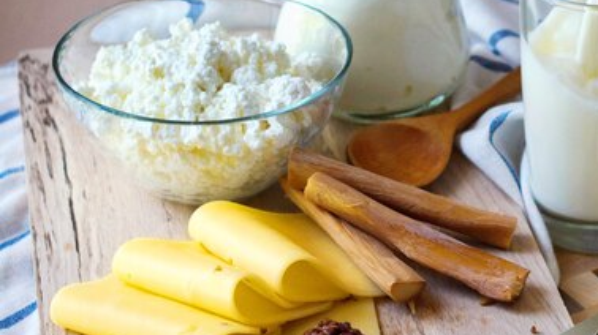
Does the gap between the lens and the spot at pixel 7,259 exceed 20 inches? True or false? true
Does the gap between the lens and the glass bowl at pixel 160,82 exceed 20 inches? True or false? true
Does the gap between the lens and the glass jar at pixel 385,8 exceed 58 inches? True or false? false
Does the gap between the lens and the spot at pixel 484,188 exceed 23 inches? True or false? true
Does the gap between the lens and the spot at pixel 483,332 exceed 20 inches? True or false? true
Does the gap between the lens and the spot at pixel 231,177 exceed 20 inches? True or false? true
